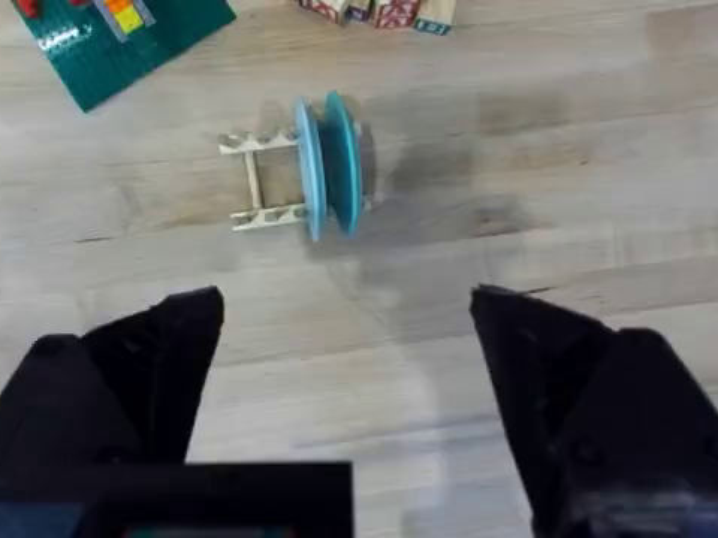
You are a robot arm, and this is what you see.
<question>the depth at the teal plate at (x=347, y=162)? Round it. Use a full sentence.</question>
<answer>The distance between the camera and the teal plate at (x=347, y=162) comes out to 39 cm.</answer>
<question>the depth at the rack at (x=256, y=183)? Round it. Use a full sentence.</question>
<answer>The distance between the camera and the rack at (x=256, y=183) comes out to 49 cm.</answer>
<question>the depth at the spot at pixel (x=551, y=223)? Round it. Use a full sentence.</question>
<answer>The distance between the camera and the spot at pixel (x=551, y=223) comes out to 51 cm.</answer>
<question>the depth at the light blue plate at (x=305, y=169)? Round it. Use a full sentence.</question>
<answer>The distance between the camera and the light blue plate at (x=305, y=169) comes out to 40 cm.</answer>
<question>the depth at the spot at pixel (x=290, y=205)? Round it. Use a full sentence.</question>
<answer>The distance between the camera and the spot at pixel (x=290, y=205) comes out to 49 cm.</answer>
<question>the depth at the spot at pixel (x=262, y=278)? Round it. Use a full sentence.</question>
<answer>The distance between the camera and the spot at pixel (x=262, y=278) comes out to 51 cm.</answer>
